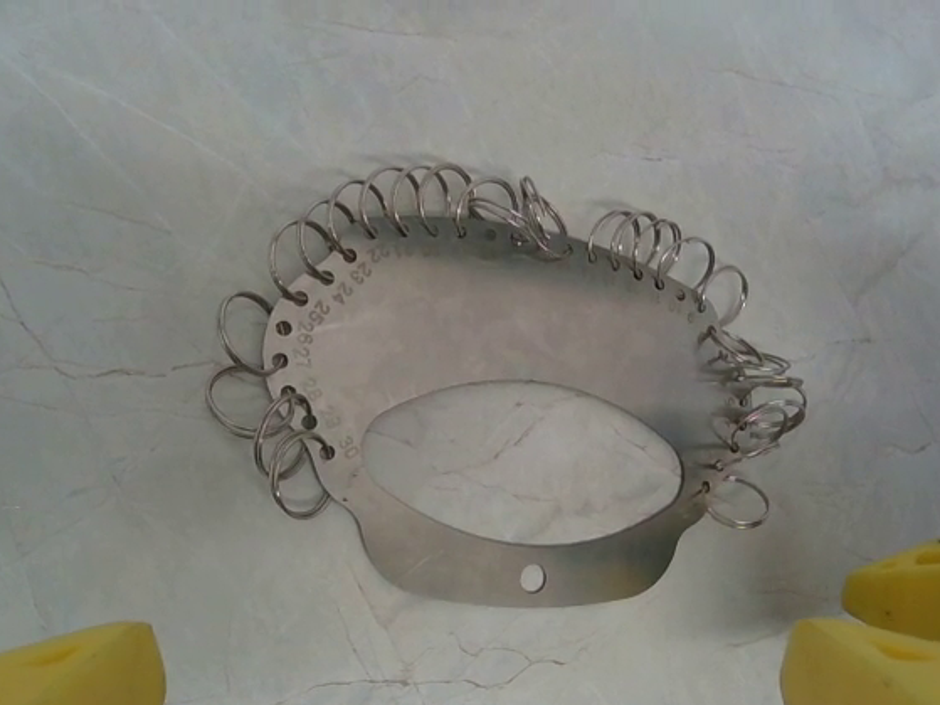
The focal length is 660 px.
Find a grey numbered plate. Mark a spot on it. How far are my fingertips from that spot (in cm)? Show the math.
Where the fingertips would meet: pixel (471, 656), depth ≈ 9.3 cm
Grey numbered plate: pixel (426, 315), depth ≈ 19.8 cm
Forward = object depth − fingertip depth = 19.8 − 9.3 = 10.5 cm
Right of the fingertips ≈ -1.3 cm
Down from the fingertips ≈ -6.2 cm
Distance = √(forward² + right² + down²) = √(10.5² + (-1.3)² + (-6.2)²) = 12.3 cm
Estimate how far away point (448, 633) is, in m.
0.191
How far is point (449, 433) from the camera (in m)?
0.199
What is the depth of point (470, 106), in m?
0.216
